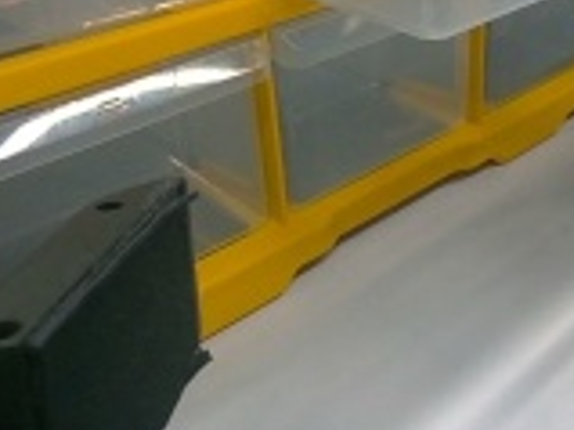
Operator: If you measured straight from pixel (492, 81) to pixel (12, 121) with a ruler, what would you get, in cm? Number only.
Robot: 22.9
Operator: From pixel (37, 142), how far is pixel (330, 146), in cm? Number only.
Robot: 12.4
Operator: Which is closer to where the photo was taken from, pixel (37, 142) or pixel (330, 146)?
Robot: pixel (37, 142)
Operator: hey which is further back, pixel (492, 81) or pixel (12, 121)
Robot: pixel (492, 81)
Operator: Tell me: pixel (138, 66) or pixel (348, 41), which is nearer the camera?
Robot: pixel (138, 66)
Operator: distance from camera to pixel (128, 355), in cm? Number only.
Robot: 8.6
